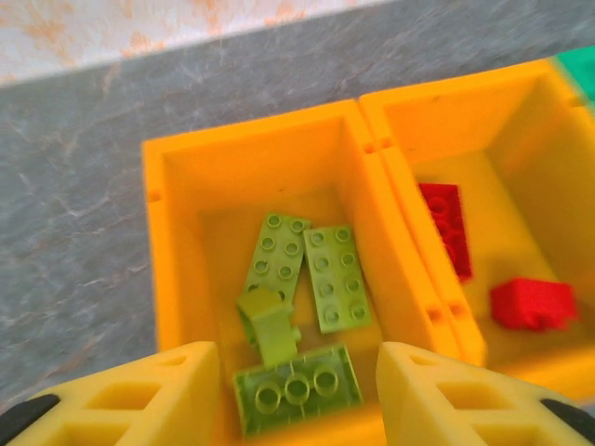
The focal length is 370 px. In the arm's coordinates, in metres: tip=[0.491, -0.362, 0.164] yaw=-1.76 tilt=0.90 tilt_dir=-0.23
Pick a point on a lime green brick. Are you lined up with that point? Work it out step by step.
Lime green brick: pixel (312, 386)
Spot straight below the gripper: (292, 380)
Offset right in the picture ≈ 0.011 m
Offset up in the picture ≈ -0.003 m
Picture right, in the arm's axes = (cos(yaw), sin(yaw)) = (cos(-1.76), sin(-1.76)) = (-0.188, -0.982)
Picture up, in the arm's axes = (-sin(yaw), cos(yaw)) = (0.982, -0.188)
Move = offset right × picture right + offset up × picture up = 0.011 × (-0.188, -0.982) + (-0.003) × (0.982, -0.188) = (-0.005, -0.010) m
Target = tip + move = (0.491, -0.362) + (-0.005, -0.010) = (0.486, -0.372) m
Length of the move = √((-0.005)² + (-0.010)²) = 0.011 m
Lined up (within 0.02 m)? 0.011 < 0.02, so yes
